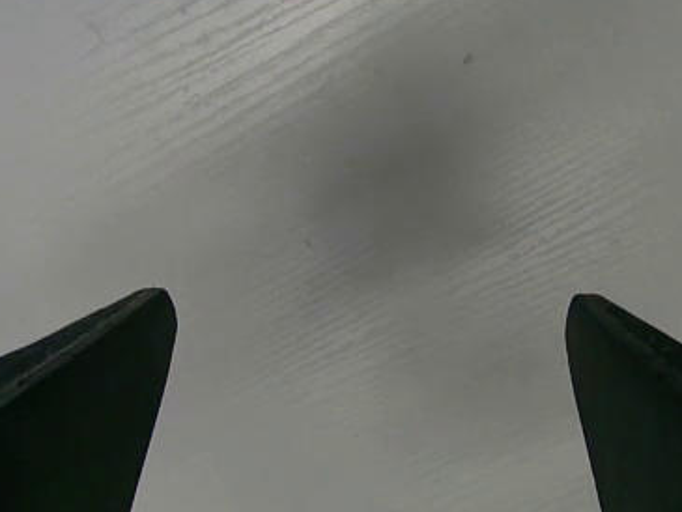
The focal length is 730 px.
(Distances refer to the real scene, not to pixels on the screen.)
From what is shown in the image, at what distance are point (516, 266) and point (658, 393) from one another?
13.2 cm

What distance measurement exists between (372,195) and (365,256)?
0.066 feet

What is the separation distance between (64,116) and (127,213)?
0.035 meters

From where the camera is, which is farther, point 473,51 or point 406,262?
point 406,262

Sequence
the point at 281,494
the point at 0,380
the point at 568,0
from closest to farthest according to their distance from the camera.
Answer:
the point at 0,380 < the point at 568,0 < the point at 281,494

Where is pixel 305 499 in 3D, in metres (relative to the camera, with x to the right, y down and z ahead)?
(-0.012, 0.085, 0.259)

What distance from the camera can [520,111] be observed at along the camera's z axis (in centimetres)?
21.6

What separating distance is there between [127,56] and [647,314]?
0.181 metres

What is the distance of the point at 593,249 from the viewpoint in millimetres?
226

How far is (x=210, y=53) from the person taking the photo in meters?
0.217

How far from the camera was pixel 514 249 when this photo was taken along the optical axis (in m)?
0.228

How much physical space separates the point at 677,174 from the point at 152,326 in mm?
163

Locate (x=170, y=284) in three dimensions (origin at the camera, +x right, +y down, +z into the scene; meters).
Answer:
(-0.054, 0.009, 0.239)

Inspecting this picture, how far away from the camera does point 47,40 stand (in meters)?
0.219

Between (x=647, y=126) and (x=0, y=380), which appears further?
(x=647, y=126)

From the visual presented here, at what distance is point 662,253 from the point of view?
0.225 metres

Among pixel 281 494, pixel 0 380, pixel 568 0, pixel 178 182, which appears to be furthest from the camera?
pixel 281 494

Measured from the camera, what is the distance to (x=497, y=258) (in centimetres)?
22.9

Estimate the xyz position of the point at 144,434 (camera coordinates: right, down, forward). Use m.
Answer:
(-0.037, 0.034, 0.142)

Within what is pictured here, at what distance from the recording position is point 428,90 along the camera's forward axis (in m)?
0.215

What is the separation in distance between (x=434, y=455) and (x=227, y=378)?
75 mm

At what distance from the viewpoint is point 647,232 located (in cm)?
22.4

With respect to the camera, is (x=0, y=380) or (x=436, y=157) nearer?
(x=0, y=380)
